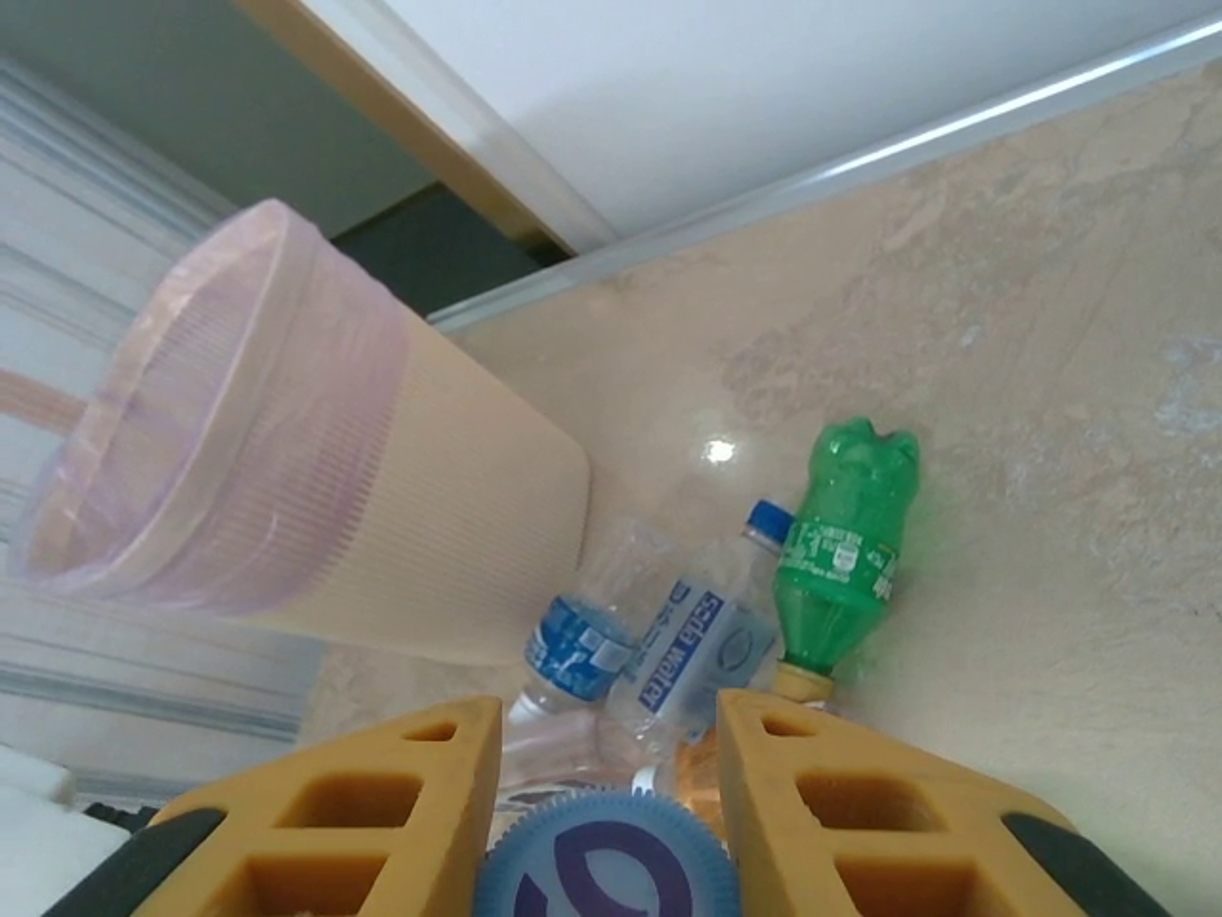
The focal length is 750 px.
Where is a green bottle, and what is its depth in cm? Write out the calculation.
Pixel: (844, 543)
Opposite edges: (809, 669), (876, 432)
Apparent span = √((876 − 809)² + (669 − 432)²) = 246 px
Real span ≈ 13.6 cm
Distance = focal length × real span ÷ apparent span = 750 × 13.6 ÷ 246 = 41.5 cm
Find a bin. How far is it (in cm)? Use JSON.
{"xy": [287, 476], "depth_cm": 39.6}
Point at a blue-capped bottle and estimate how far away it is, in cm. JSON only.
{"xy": [608, 860], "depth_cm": 8.0}
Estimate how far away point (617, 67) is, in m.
0.636
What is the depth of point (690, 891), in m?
0.076
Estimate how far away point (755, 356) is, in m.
0.567
